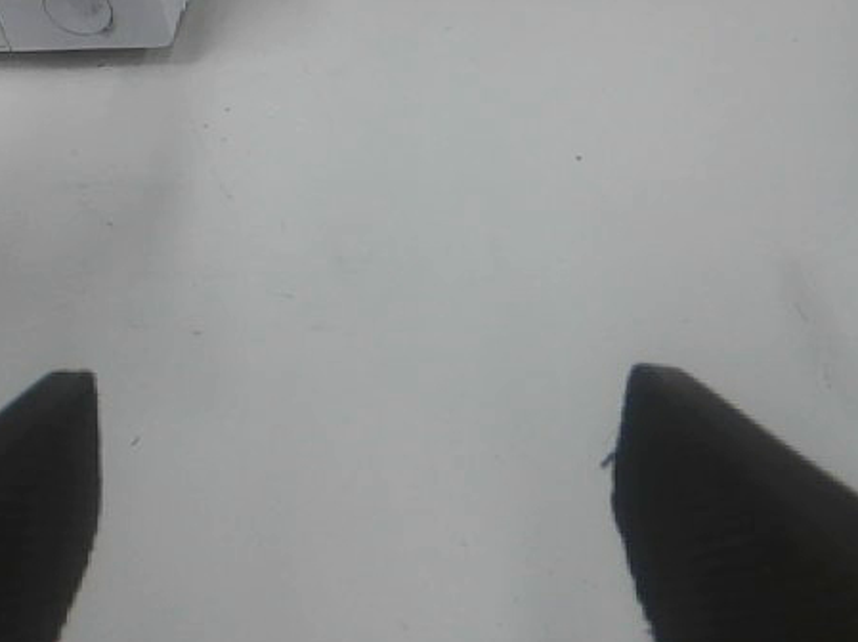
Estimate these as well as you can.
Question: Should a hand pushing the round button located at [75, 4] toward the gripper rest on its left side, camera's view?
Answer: Yes.

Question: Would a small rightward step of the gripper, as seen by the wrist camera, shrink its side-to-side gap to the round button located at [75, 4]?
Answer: No.

